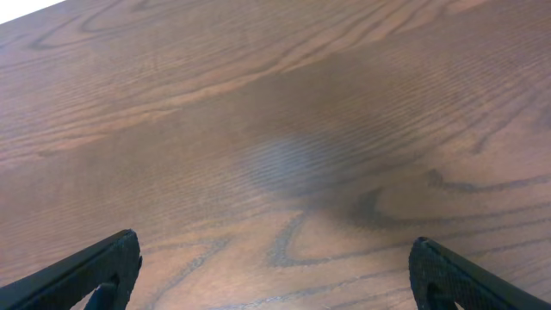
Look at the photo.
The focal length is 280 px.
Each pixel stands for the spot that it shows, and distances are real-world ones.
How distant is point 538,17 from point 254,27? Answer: 354 mm
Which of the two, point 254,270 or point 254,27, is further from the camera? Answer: Point 254,27
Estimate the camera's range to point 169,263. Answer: 284 mm
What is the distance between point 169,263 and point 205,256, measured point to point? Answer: 39 mm
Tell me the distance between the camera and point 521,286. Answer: 228 mm
